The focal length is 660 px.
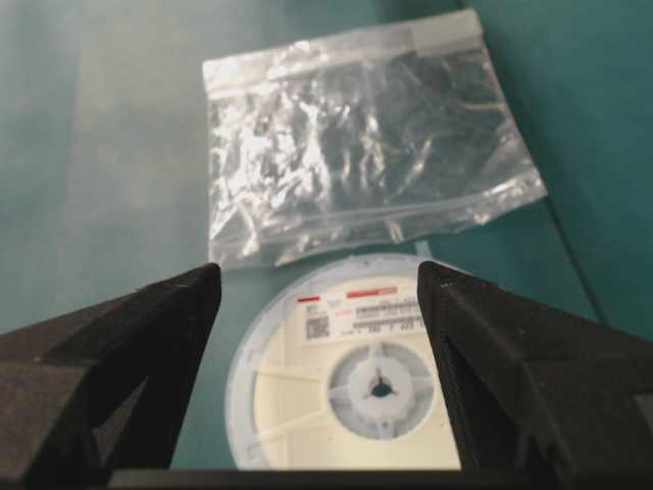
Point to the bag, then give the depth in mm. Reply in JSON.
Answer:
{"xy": [358, 138], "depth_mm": 475}

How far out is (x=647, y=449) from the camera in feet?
0.25

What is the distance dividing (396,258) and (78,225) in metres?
0.23

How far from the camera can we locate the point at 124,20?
24.08 inches

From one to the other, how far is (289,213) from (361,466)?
178mm

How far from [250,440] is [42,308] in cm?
18.3

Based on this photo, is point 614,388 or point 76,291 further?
point 76,291

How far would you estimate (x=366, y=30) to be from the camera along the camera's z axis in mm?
539

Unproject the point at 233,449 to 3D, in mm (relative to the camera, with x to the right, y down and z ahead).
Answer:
(-48, 104, 354)

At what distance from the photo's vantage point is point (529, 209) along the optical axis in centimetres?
42.0

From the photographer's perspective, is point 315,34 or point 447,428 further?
point 315,34

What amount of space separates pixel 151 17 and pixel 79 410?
0.58 meters

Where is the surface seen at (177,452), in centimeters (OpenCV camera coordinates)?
(-8.1, 11.0, 37.0)

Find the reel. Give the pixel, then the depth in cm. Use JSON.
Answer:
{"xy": [351, 383], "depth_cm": 36.6}

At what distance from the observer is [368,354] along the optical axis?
1.225ft

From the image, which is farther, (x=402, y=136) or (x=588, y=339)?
(x=402, y=136)

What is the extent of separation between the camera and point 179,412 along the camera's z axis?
0.13 metres

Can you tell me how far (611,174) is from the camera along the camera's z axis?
0.43m

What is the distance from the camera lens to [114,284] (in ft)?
1.45
